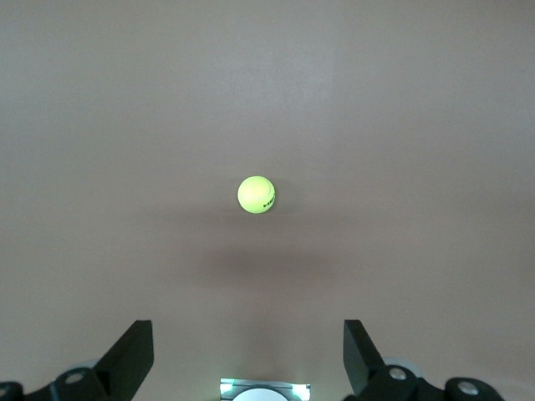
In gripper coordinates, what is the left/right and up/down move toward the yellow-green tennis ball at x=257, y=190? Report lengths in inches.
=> Left by 0.5 in / up by 2.0 in.
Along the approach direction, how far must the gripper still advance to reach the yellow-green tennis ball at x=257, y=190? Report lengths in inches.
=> 15.4 in.
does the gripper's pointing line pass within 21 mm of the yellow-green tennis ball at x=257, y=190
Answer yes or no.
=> No.
